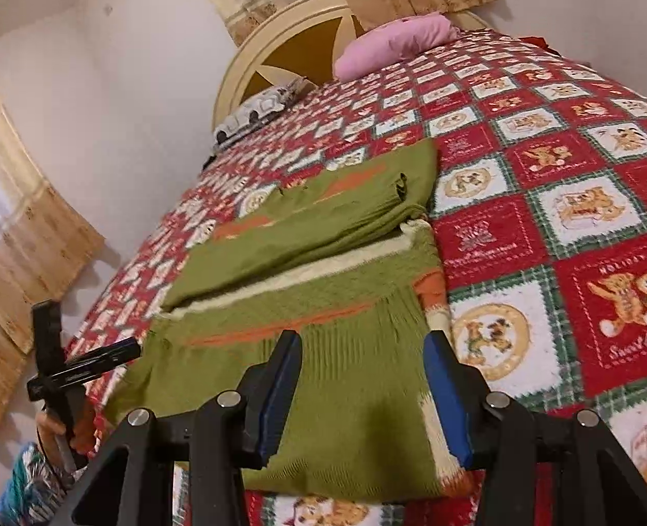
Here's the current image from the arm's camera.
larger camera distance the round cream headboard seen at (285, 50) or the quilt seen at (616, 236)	The round cream headboard
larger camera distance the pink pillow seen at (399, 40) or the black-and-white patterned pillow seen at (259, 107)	The black-and-white patterned pillow
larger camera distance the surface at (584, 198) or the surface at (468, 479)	The surface at (584, 198)
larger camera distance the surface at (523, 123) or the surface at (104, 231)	The surface at (104, 231)
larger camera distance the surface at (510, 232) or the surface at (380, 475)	The surface at (510, 232)
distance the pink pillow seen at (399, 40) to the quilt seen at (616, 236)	1117 millimeters
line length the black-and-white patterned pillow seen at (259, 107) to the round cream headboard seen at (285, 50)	397 millimeters
